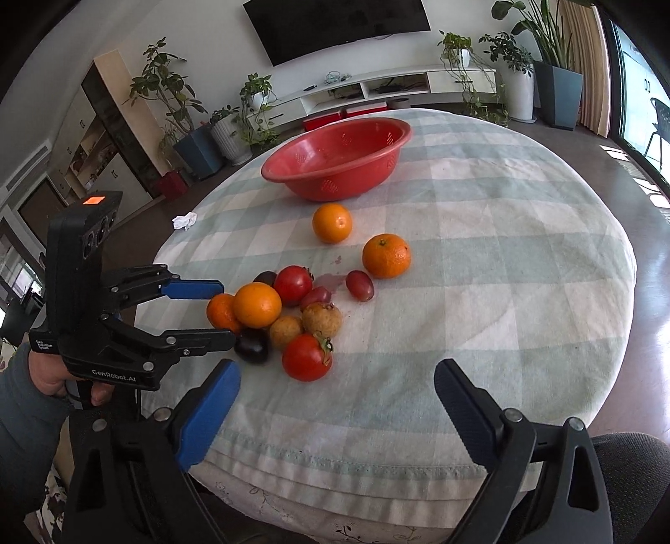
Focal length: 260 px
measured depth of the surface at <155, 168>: 90.7 in
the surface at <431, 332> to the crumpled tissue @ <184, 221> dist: 17.2 in
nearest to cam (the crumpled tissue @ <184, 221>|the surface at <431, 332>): The surface at <431, 332>
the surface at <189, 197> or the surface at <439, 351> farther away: The surface at <189, 197>
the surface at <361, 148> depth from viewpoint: 13.6 in
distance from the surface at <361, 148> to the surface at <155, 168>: 127.5 in
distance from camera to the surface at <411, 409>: 5.4 in
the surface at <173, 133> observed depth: 77.8 in
